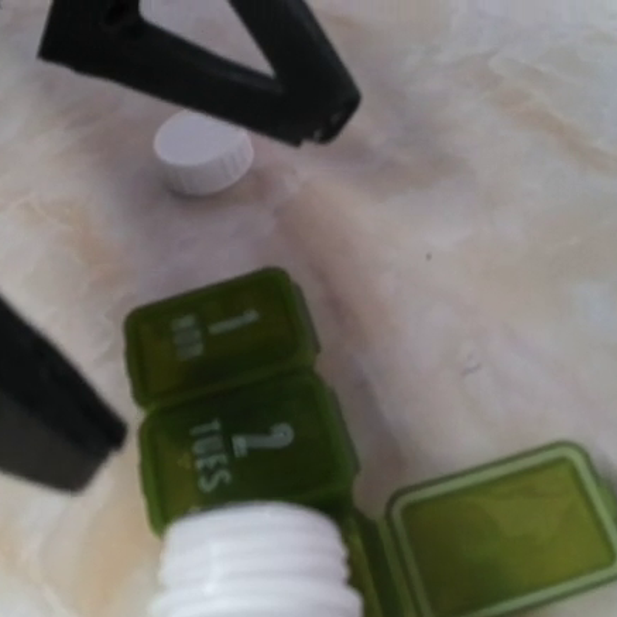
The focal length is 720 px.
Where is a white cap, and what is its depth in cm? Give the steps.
Pixel: (204, 153)
Edges: (153, 139), (244, 173)
Size in the image = sqrt((244 - 153)^2 + (173 - 139)^2) = 97 px
Actual size: about 3.1 cm
Depth = focal length * actual size / size in the image = 720 * 3.1 / 97 = 23.0 cm
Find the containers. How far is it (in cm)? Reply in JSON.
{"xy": [230, 388], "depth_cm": 14.9}
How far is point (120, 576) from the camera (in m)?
0.154
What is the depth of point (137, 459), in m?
0.171
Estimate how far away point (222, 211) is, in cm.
21.3
